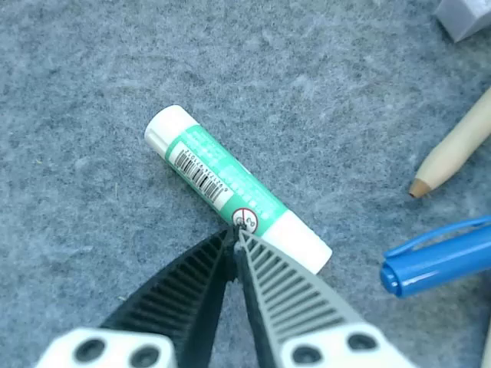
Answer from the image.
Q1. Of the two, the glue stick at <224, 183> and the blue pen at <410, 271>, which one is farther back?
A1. Probably the glue stick.

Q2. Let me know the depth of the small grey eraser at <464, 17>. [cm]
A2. About 15.1 cm from the camera.

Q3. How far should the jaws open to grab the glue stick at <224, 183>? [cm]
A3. 2.1 cm or so.

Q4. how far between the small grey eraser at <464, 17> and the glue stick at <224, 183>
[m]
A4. Best guess: 0.128 m.

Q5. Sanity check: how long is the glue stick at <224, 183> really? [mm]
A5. close to 94 mm

